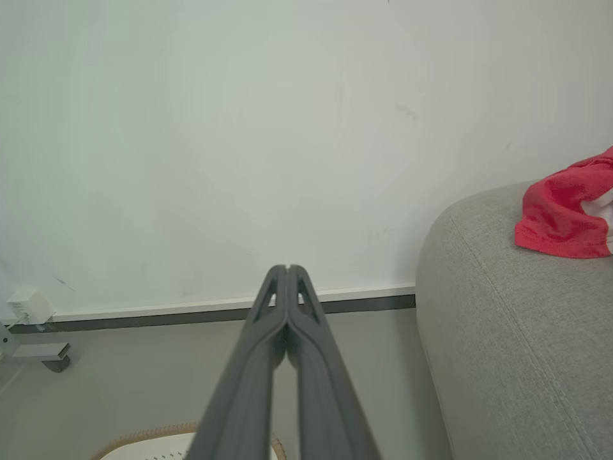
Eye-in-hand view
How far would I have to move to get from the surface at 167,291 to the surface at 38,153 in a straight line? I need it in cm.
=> 40.1cm
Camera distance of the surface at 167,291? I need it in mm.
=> 763mm
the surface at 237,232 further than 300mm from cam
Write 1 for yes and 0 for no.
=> 1
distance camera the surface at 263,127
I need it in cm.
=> 55.3cm
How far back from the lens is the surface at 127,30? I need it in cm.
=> 49.7cm
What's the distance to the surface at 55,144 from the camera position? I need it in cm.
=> 59.6cm
